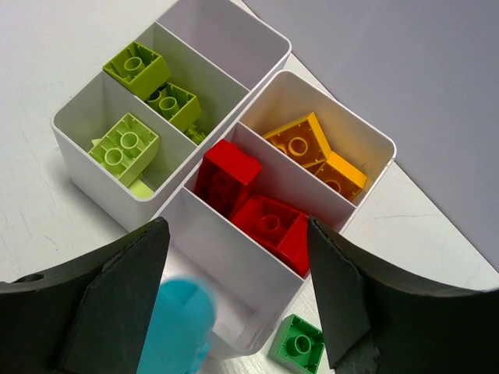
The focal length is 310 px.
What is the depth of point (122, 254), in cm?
9.7
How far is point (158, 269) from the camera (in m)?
0.135
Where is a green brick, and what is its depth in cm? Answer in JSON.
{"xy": [297, 348], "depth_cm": 23.0}
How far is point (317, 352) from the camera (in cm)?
22.7
